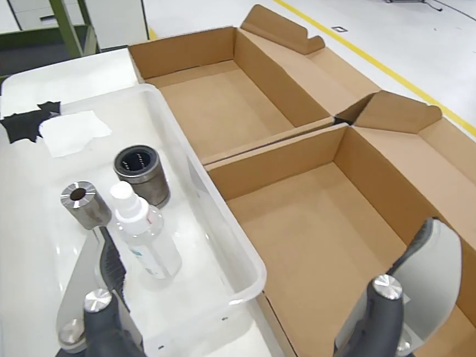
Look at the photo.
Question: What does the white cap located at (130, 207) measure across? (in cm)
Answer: 2.6 centimeters

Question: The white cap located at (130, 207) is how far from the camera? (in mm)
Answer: 201 millimeters

